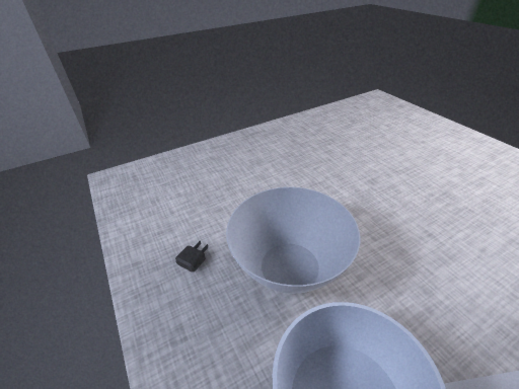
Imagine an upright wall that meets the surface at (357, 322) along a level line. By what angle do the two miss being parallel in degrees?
11
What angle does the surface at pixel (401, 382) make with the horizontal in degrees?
66
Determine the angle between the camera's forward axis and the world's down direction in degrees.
49
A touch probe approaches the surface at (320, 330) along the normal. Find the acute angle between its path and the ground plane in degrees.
17
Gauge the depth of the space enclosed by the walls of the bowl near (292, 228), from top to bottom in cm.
7.0
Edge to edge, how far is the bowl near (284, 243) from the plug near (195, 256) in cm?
5.9
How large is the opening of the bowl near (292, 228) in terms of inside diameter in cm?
14.6
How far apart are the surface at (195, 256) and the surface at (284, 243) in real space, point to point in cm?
12.0
